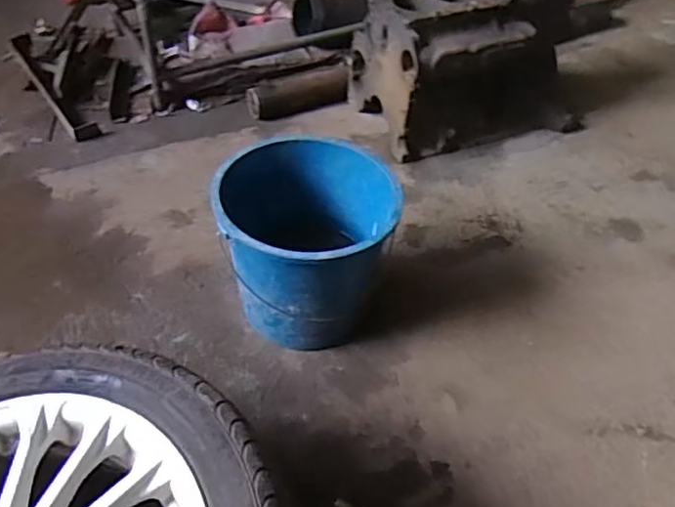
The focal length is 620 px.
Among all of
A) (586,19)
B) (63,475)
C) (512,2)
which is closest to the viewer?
(63,475)

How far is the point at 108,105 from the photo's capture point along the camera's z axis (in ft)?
5.144

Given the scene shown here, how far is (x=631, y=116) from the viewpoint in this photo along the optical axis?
1.665 metres

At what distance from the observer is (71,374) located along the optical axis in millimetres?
689

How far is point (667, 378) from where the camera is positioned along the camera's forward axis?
1060 millimetres

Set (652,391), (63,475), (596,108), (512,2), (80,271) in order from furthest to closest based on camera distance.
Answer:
1. (596,108)
2. (512,2)
3. (80,271)
4. (652,391)
5. (63,475)

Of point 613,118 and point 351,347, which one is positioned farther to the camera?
point 613,118

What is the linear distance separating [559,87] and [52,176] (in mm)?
1215

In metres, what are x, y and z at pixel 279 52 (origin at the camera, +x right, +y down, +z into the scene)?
(-0.158, -0.549, 1.675)

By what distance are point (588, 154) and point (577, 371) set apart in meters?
0.666

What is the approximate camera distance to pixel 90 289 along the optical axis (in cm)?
112.7

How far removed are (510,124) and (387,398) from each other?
833mm

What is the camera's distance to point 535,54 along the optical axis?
146.5 cm

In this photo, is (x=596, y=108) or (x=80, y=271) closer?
(x=80, y=271)

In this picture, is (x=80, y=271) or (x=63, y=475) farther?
(x=80, y=271)

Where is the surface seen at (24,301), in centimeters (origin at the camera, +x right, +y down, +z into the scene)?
(-56.4, 8.6, 109.6)

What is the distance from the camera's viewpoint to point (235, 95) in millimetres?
1627

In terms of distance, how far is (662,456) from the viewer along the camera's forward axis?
0.960 m

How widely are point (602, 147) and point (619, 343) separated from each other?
63.2 centimetres

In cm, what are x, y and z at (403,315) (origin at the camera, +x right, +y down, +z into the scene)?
(11.7, 10.9, 112.1)

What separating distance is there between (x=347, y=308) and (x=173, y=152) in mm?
643

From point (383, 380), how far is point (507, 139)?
2.582 feet

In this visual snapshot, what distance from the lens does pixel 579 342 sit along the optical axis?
110.5 cm
